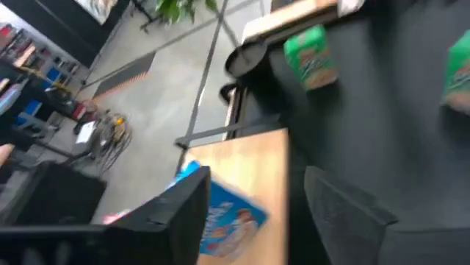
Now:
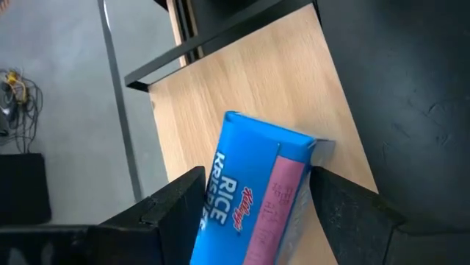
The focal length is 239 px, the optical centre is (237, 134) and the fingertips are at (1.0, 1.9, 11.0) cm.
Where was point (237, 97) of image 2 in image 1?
[231, 171]
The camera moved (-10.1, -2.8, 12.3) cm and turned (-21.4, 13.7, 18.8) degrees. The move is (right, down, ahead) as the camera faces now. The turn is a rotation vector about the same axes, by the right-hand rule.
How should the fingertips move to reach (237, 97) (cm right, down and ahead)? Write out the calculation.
Same point in image 1: (231, 171)
Lens distortion: small
With the camera's turn undone = (231, 171) rotated by (21.4, -13.7, -18.8) degrees = (170, 91)
Disparity in x = 170 - 237 = -67 px
Pixels from centre = 170 - 237 = -67 px
Depth = (focal length * move right - pixels from centre * move ahead) / disparity = (239 * (-10.1) - (-67) * 12.3) / (-67) = (-2413.9 - (-824.1)) / (-67) = -1589.8 / (-67) = 23.7 cm
Right of the camera = (x - centre x) * depth / focal length = (237 - 237) * 23.7 / 239 = 0.0 cm
Down from the camera = (y - centre y) * depth / focal length = (97 - 134) * 23.7 / 239 = -3.7 cm
Offset = (right, down, depth) - fingertips = (0.0, -3.7, 23.7) - (1.0, 1.9, 11.0) = (-1.0, -5.6, 12.7) cm
Between the fingers? no
